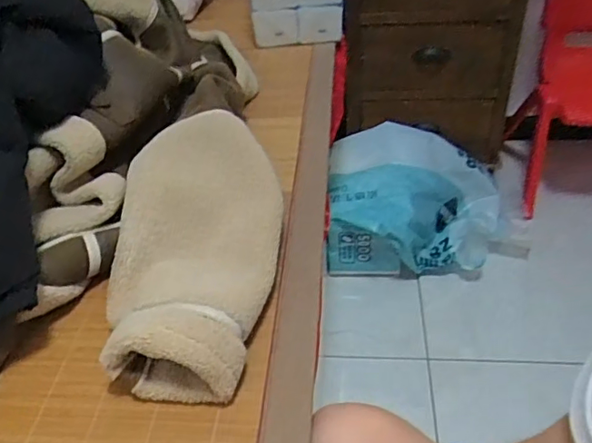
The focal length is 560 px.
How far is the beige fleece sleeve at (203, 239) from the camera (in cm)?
62.8
